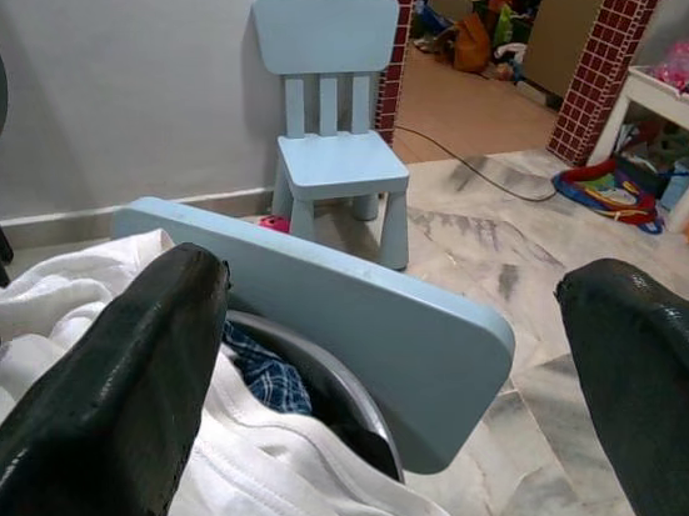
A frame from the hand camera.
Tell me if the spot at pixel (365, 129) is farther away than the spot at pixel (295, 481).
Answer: yes
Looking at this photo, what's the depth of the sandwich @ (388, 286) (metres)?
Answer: no sandwich in view
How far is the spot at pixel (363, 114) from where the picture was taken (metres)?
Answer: 1.37
